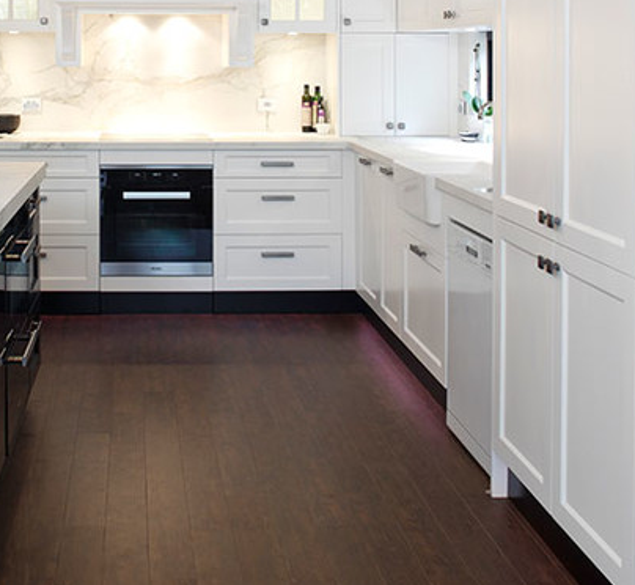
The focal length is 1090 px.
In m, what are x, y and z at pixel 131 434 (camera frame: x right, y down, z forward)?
(-0.66, 0.50, 3.87)

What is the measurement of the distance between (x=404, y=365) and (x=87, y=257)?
1.76m

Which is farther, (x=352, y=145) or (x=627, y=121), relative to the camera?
(x=352, y=145)

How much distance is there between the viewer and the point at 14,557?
288 centimetres

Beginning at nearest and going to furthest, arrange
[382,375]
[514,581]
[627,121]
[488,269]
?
[627,121]
[514,581]
[488,269]
[382,375]

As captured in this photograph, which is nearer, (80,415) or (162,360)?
(80,415)

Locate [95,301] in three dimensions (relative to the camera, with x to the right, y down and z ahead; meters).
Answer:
(-1.17, 0.05, 5.69)

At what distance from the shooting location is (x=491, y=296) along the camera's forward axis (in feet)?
11.3

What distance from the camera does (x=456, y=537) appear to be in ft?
10.4

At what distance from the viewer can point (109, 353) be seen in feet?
16.3

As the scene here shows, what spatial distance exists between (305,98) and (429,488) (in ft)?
10.2

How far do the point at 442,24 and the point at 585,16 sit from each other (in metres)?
2.44

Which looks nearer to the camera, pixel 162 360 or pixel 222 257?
pixel 162 360

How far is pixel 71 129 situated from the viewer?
19.6 ft

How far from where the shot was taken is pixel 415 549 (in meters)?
3.08

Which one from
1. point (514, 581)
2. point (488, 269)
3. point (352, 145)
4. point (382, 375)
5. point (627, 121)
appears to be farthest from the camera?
point (352, 145)

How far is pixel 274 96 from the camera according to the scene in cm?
622

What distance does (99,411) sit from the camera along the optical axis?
411 cm

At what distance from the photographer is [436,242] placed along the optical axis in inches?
166

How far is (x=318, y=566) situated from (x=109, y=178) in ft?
10.2

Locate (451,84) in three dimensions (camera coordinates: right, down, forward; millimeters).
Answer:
(716, -1128, 5968)

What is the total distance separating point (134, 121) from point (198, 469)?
301 centimetres

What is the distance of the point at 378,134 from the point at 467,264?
239 centimetres
